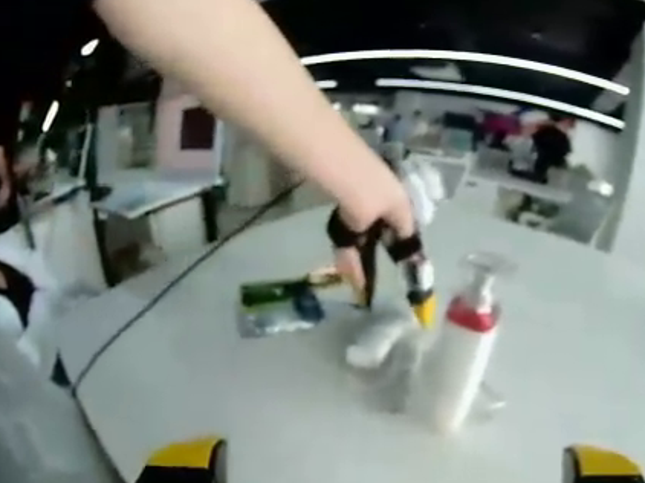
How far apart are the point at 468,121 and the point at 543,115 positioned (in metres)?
1.078

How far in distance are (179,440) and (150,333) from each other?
20.1 centimetres

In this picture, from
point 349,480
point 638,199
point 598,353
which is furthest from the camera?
point 638,199

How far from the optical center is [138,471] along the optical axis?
7.97 inches

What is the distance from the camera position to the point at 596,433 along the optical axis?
0.661 feet

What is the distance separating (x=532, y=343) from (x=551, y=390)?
9.9 centimetres

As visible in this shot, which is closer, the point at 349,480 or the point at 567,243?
the point at 349,480

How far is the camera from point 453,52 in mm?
3620

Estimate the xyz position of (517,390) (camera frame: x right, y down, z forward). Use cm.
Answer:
(21.4, 16.2, 28.4)

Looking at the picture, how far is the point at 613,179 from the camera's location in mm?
2113

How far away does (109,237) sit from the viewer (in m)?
1.636

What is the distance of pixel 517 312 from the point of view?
0.441 meters

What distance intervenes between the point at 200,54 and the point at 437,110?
4621 mm

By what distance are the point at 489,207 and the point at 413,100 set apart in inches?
102.29

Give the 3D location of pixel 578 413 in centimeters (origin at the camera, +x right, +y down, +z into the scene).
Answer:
(27.6, 18.0, 23.4)

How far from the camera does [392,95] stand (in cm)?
426.1

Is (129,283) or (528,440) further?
(129,283)

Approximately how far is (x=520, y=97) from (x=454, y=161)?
2.975 m

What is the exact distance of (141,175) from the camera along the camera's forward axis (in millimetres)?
923

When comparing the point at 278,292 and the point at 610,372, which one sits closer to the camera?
the point at 610,372

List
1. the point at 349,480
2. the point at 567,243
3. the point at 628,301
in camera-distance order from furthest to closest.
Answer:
the point at 567,243, the point at 628,301, the point at 349,480

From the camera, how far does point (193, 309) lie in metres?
0.463

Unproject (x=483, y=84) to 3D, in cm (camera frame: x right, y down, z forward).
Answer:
(207.6, -229.9, 375.5)
